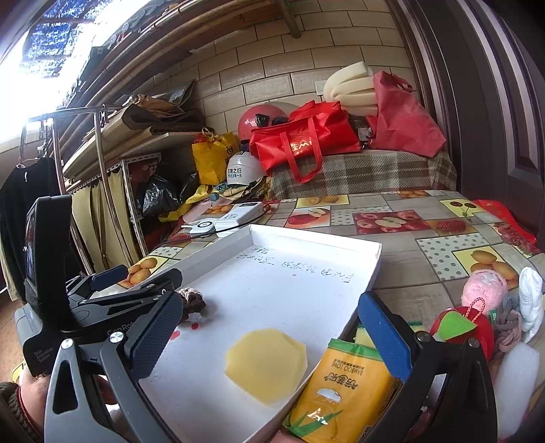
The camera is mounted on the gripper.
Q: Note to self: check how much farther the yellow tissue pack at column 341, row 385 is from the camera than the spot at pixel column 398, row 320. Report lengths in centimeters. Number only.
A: 2.0
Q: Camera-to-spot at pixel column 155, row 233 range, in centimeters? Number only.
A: 110.5
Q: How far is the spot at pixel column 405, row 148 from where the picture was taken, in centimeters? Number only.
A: 57.6
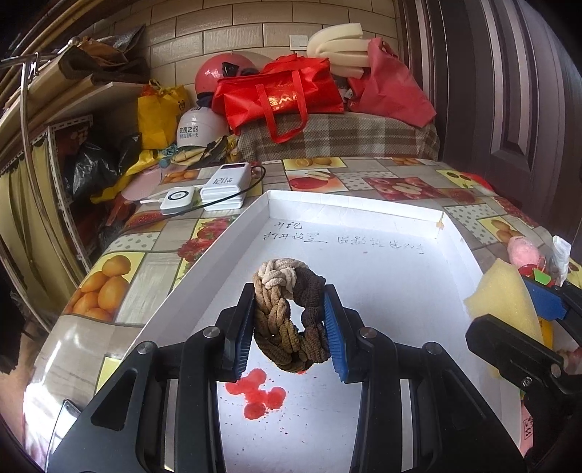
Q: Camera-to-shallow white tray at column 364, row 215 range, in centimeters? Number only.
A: 27.6
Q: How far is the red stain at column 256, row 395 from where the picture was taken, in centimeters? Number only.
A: 12.0
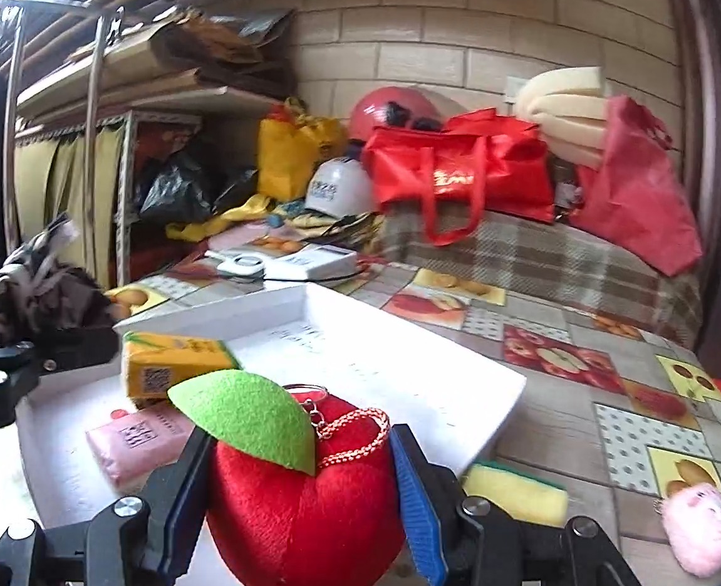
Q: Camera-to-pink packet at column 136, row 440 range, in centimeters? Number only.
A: 16.5
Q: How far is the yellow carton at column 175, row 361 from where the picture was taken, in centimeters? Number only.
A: 20.0
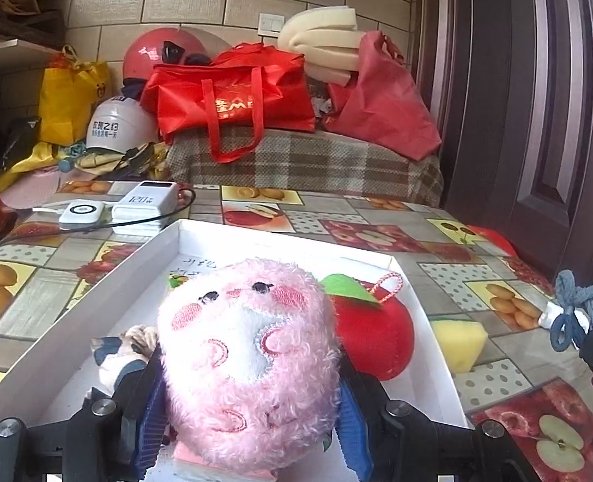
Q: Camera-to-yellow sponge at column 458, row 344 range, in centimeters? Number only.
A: 23.5
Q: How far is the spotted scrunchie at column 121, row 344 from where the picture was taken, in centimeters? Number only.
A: 15.0
